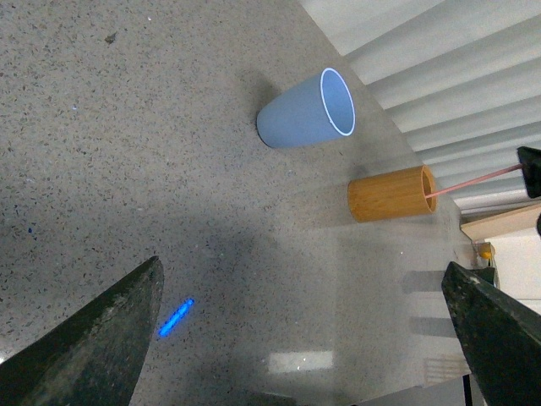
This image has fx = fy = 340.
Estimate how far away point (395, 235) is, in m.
0.75
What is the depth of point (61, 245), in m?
0.23
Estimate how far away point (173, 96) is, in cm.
32.8
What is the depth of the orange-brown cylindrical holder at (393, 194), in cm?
54.9
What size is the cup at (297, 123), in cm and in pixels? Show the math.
Actual span: about 11.9 cm
Opposite edges: (264, 142), (350, 94)
Apparent span = sqrt((350 - 264)^2 + (142 - 94)^2) = 98 px
